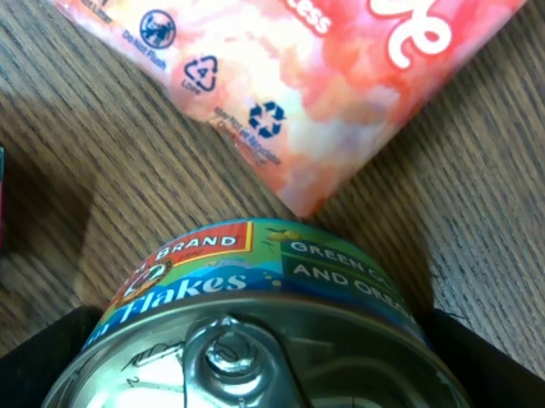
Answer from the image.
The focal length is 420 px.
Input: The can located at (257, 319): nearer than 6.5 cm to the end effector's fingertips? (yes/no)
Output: Yes
